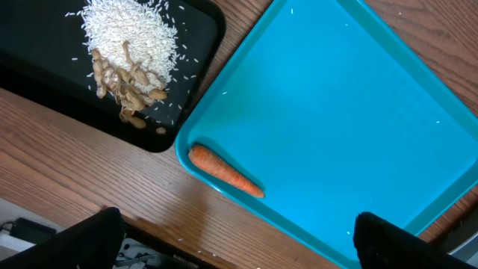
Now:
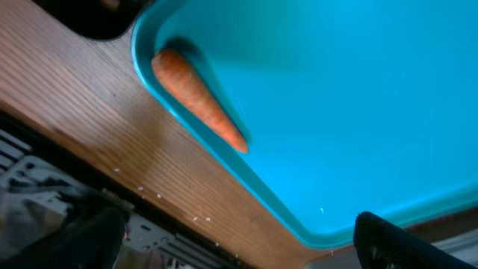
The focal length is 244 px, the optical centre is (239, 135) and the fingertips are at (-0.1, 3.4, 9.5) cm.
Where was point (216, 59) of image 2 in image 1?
[225, 141]
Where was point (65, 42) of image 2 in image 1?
[140, 160]
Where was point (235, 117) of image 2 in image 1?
[248, 174]
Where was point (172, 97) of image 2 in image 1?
[204, 171]
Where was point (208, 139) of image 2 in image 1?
[235, 194]
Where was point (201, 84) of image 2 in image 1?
[219, 159]
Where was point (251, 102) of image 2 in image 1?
[254, 161]
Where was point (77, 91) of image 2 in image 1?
[148, 187]
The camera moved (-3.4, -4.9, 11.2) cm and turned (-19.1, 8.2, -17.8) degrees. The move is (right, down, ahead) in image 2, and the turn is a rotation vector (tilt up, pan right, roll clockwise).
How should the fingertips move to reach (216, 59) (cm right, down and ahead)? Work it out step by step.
Same point in image 1: (225, 141)
Lens distortion: small, but the point shifts too little to triangulate reliably
Estimated depth ~ 20.5 cm
Right of the camera = (x - centre x) * depth / focal length = (216 - 239) * 20.5 / 244 = -1.9 cm
Down from the camera = (y - centre y) * depth / focal length = (59 - 135) * 20.5 / 244 = -6.4 cm
From the fingertips = (right, down, depth) - fingertips = (-1.9, -6.4, 20.5) - (-0.1, 3.4, 9.5) = (-1.8, -9.8, 11.0) cm
Between the fingers? no
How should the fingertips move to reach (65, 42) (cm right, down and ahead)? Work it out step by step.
Same point in image 1: (140, 160)
Lens distortion: small
With the camera's turn undone = (140, 160) rotated by (19.1, -8.2, 17.8) degrees = (101, 36)
Parallax in x = 101 - 65 = 36 px
Pixels from centre = 101 - 239 = -138 px
Depth = (focal length * move right - pixels from centre * move ahead) / parallax = (244 * (-3.4) - (-138) * 11.2) / 36 = (-829.6 - (-1545.6)) / 36 = 716 / 36 = 19.9 cm
Right of the camera ~ -14.4 cm
Down from the camera ~ -7.7 cm
From the fingertips = (right, down, depth) - fingertips = (-14.4, -7.7, 19.9) - (-0.1, 3.4, 9.5) = (-14.3, -11.1, 10.4) cm
Between the fingers? no
